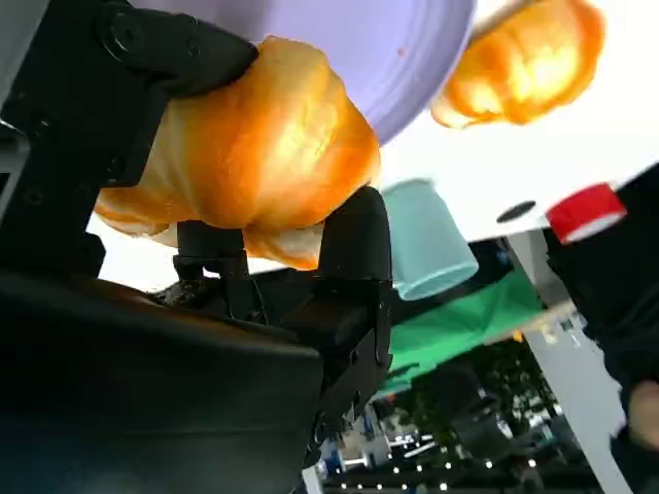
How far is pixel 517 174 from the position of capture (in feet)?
1.46

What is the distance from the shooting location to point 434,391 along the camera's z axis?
2.02 meters

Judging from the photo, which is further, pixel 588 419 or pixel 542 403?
pixel 542 403

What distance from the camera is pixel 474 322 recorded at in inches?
37.52

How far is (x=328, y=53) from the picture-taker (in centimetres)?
21.4

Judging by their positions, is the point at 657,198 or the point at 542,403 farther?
the point at 542,403

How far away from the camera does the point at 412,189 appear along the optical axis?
37.5cm

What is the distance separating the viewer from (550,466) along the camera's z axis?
444.0 cm

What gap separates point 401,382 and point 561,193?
1.03 meters

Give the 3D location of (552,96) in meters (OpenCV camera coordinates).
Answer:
(0.133, -0.093, 0.238)

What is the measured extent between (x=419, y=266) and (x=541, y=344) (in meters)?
2.55

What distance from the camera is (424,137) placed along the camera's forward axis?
1.047 feet

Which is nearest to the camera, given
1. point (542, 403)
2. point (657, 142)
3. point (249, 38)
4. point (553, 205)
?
point (249, 38)

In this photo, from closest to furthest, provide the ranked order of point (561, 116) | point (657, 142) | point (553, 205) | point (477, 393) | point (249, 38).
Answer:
point (249, 38) → point (561, 116) → point (657, 142) → point (553, 205) → point (477, 393)

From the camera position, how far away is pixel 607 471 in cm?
228.2

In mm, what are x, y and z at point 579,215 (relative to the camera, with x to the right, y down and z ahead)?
(354, -51, 569)

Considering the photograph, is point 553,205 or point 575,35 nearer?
point 575,35

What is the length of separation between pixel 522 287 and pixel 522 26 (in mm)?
921

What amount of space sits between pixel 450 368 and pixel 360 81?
6.627 ft

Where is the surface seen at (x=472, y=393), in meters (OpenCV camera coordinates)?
(0.705, 0.707, 1.988)

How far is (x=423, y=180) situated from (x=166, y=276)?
268 mm

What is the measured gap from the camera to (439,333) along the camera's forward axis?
0.92 metres

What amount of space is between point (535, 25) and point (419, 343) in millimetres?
755
